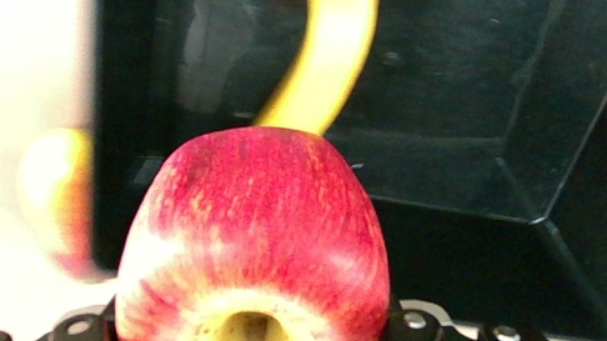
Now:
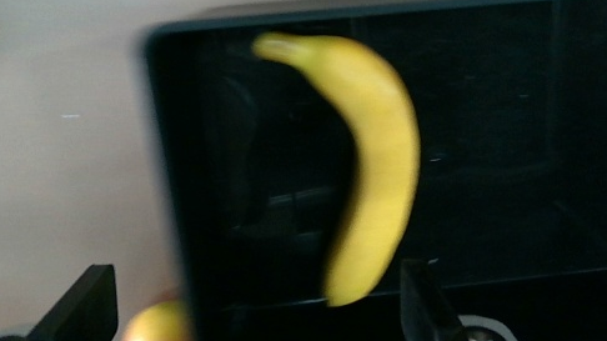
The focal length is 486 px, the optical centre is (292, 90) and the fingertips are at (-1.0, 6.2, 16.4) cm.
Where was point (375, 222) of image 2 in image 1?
[310, 95]
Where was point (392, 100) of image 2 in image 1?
out of view
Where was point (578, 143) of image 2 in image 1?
[534, 87]
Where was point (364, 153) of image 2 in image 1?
[315, 23]
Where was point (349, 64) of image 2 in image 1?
out of view
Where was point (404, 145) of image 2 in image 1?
[357, 22]
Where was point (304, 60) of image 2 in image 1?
out of view
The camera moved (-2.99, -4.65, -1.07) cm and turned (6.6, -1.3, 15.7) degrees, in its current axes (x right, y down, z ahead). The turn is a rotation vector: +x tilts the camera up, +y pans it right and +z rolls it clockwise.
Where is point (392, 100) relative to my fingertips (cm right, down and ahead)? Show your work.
Match in image 1: out of view, so can't triangulate
Estimated depth ≈ 27.3 cm
Right of the camera = (x - centre x) · depth / focal length = (392 - 292) · 27.3 / 486 = 5.6 cm
Down from the camera = (y - centre y) · depth / focal length = (100 - 90) · 27.3 / 486 = 0.6 cm
From the fingertips = (right, down, depth) - fingertips = (5.6, 0.6, 27.3) - (-1.0, 6.2, 16.4) = (6.6, -5.6, 10.9) cm
Between the fingers? no
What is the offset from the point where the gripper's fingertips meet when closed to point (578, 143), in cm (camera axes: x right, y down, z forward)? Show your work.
Match in image 1: (534, 87)
Lens distortion: small
Corrected for the turn = (534, 87) rotated by (-6.6, 1.3, -15.7) degrees = (545, 75)
Parallax in y = 75 - 143 = -68 px
Pixels from centre = 75 - 90 = -15 px
Depth = (focal length · move down - pixels from centre · move ahead) / parallax = (486 · (-4.65) - (-15) · (-1.07)) / (-68) = (-2259.9 - 16.05) / (-68) = -2275.95 / (-68) = 33.5 cm
Right of the camera ≈ 20.0 cm
Down from the camera ≈ 3.7 cm
From the fingertips = (right, down, depth) - fingertips = (20.0, 3.7, 33.5) - (-1.0, 6.2, 16.4) = (21.0, -2.5, 17.1) cm
Between the fingers? no
